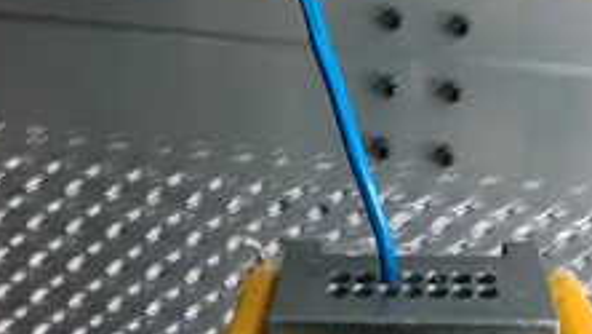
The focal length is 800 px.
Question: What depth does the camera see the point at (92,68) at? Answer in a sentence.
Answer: Looking through the camera, the point at (92,68) is about 393 millimetres away.

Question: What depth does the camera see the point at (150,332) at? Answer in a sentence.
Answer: Looking through the camera, the point at (150,332) is about 428 millimetres away.

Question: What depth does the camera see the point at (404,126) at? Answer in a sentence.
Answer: Looking through the camera, the point at (404,126) is about 371 millimetres away.

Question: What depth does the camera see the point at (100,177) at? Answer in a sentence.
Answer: Looking through the camera, the point at (100,177) is about 408 millimetres away.

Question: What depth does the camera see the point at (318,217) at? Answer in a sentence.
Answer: Looking through the camera, the point at (318,217) is about 394 millimetres away.

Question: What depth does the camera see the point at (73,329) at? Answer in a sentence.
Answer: Looking through the camera, the point at (73,329) is about 436 millimetres away.

